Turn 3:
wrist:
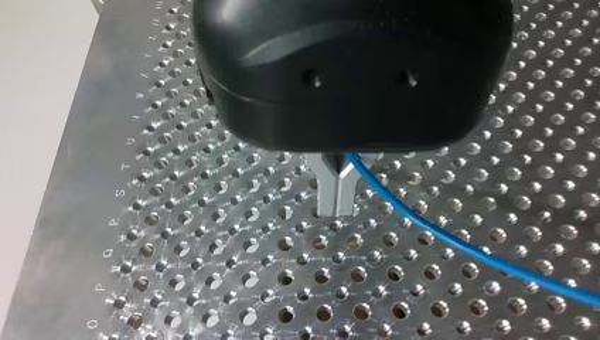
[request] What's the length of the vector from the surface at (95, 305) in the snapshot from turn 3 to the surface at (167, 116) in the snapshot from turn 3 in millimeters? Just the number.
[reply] 133
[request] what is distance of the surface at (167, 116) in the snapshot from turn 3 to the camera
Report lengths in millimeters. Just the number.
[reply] 303
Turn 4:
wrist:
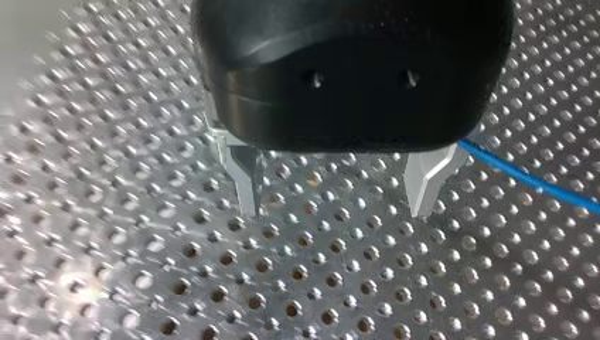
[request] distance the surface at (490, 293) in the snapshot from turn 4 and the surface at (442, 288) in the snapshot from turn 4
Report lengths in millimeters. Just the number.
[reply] 30
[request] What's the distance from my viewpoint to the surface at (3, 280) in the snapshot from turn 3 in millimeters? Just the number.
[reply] 264
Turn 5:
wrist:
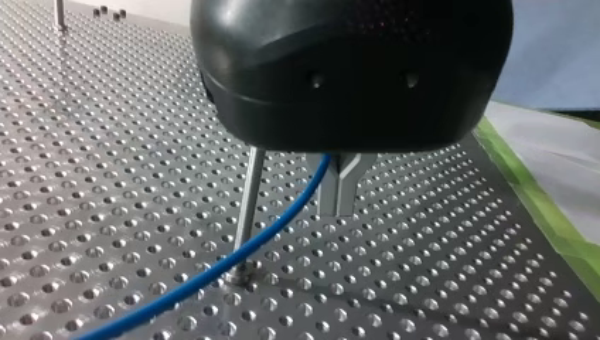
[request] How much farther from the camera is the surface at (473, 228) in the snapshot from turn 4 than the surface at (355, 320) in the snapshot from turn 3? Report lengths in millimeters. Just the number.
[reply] 45
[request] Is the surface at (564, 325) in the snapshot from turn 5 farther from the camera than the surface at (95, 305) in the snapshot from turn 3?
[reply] yes
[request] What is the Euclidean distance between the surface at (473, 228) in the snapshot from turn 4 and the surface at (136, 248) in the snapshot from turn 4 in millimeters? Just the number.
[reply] 201
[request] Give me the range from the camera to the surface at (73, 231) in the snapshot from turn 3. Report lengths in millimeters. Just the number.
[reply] 259
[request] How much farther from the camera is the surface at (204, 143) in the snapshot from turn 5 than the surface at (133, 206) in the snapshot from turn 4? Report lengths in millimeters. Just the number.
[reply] 137
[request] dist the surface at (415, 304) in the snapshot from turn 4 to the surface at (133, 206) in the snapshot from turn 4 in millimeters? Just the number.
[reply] 169
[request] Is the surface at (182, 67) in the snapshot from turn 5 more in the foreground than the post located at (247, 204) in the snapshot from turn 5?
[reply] no
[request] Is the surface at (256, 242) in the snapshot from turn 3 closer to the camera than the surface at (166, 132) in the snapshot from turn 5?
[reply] yes
